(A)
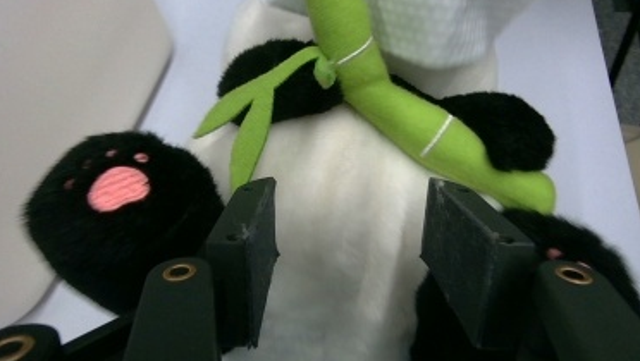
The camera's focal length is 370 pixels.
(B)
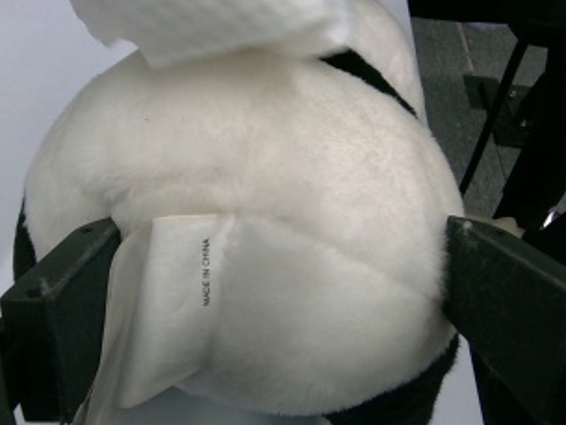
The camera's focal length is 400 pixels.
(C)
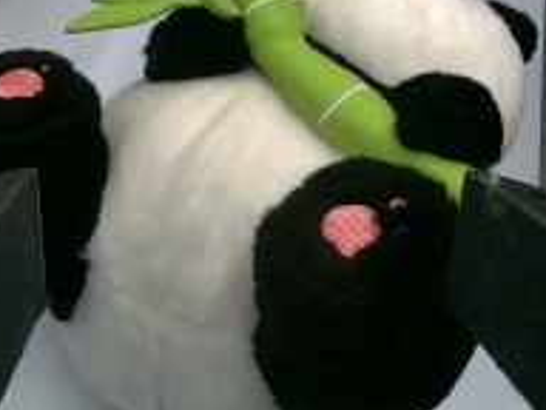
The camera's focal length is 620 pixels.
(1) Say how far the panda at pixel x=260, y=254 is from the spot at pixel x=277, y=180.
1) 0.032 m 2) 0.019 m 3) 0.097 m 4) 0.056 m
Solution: 1
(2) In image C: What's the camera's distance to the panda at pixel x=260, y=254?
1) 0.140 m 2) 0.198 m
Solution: 1
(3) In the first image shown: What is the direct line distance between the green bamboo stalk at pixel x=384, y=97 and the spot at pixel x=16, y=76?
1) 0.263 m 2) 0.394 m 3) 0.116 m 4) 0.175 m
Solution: 4
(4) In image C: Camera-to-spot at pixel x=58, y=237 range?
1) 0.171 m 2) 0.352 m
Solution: 1
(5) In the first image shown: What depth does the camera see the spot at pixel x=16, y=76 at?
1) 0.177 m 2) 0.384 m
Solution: 1
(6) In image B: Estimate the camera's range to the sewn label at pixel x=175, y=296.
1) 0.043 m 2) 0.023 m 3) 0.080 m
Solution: 3
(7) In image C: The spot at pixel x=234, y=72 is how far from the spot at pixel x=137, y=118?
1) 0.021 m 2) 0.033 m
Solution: 2
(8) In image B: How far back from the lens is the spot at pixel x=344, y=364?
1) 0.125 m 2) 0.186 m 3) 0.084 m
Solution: 3
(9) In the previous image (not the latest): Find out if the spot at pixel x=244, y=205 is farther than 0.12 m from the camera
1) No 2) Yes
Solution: 1
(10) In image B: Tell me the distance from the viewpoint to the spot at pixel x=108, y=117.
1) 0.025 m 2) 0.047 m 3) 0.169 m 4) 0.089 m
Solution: 4
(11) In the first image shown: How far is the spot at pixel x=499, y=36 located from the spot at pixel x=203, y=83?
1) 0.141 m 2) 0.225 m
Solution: 2
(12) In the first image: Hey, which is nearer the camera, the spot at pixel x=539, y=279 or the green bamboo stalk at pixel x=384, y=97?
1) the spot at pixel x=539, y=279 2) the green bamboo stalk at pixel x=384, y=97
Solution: 1
